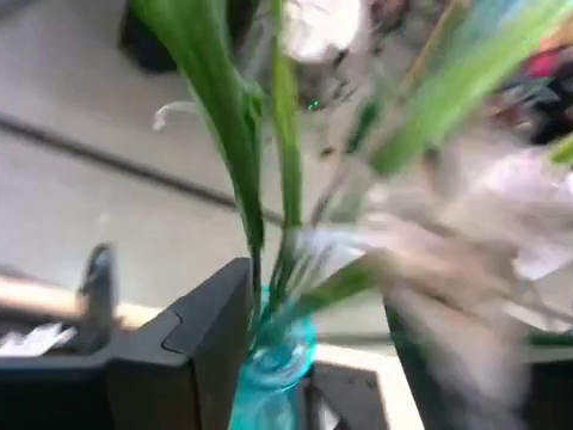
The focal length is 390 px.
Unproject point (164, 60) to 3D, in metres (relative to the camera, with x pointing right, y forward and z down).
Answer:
(-0.635, 2.004, -0.804)

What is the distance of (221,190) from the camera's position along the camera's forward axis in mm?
1689

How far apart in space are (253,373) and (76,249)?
1247mm

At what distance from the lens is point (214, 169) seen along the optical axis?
5.745ft

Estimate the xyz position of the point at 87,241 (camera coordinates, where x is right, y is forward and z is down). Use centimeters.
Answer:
(-64.3, 125.6, 8.7)

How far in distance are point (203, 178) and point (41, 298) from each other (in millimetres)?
1474

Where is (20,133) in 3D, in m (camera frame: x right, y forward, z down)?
(-0.963, 1.399, -0.297)

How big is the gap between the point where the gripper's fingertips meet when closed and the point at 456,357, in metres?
0.045

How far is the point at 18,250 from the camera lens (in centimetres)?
113.7

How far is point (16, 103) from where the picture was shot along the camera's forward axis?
1.460 metres

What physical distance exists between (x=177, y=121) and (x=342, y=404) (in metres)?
1.761

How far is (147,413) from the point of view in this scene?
0.043 m

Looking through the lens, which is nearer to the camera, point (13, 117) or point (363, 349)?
point (363, 349)

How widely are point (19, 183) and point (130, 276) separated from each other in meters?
0.482

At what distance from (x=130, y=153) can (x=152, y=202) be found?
0.260 meters

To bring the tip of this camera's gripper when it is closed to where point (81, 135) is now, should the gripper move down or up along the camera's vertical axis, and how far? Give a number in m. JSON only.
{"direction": "up", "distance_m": 0.328}

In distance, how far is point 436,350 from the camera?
0.076 meters

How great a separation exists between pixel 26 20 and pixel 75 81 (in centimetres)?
44.7

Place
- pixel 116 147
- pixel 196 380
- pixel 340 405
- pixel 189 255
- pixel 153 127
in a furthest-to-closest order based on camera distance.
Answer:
pixel 153 127, pixel 116 147, pixel 189 255, pixel 340 405, pixel 196 380

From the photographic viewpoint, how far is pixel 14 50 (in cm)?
162.7

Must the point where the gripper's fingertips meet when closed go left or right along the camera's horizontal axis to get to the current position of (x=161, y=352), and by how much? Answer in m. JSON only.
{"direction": "left", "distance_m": 0.030}

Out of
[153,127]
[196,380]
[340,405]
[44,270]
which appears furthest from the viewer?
[153,127]

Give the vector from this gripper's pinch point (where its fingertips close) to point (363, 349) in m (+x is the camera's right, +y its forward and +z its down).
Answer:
(0.053, 0.213, 0.094)

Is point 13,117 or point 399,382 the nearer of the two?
point 399,382

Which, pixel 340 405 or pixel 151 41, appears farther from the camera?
pixel 151 41

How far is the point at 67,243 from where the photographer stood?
1222 mm

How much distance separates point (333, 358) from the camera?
0.300m
